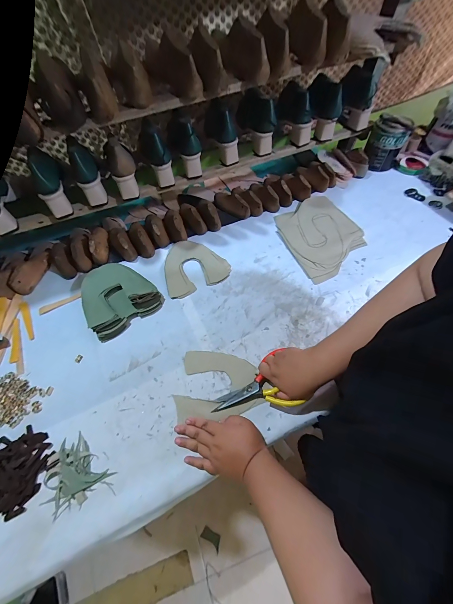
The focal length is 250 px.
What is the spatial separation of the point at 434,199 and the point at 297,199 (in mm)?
411

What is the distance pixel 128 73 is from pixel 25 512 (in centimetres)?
83.6

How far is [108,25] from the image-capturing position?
672mm

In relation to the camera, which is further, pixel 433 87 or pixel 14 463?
pixel 433 87

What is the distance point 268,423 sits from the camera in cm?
49.7

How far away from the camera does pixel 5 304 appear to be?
2.113 feet

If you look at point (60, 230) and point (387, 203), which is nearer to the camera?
point (387, 203)

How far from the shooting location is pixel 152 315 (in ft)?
2.046

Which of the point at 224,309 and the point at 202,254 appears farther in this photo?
the point at 202,254

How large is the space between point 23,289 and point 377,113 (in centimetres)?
158.8

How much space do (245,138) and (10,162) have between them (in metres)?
0.829

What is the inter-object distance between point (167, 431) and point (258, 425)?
180mm

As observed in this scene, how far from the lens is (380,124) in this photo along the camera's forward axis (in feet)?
2.598

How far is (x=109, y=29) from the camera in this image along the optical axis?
0.678 m

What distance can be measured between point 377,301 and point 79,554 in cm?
63.6

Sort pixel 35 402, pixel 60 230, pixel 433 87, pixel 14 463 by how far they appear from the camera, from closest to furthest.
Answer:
pixel 14 463
pixel 35 402
pixel 60 230
pixel 433 87

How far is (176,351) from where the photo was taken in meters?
0.577

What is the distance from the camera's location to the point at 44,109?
1.586ft

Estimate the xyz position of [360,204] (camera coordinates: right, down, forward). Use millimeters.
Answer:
(417, -306, 787)

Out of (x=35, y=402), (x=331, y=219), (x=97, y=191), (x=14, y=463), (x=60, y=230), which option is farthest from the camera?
(x=60, y=230)

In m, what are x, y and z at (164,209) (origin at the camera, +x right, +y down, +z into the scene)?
(-0.249, -0.370, 1.003)

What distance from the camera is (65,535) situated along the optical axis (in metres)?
0.416

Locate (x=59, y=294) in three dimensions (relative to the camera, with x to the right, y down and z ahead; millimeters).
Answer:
(-441, -20, 666)
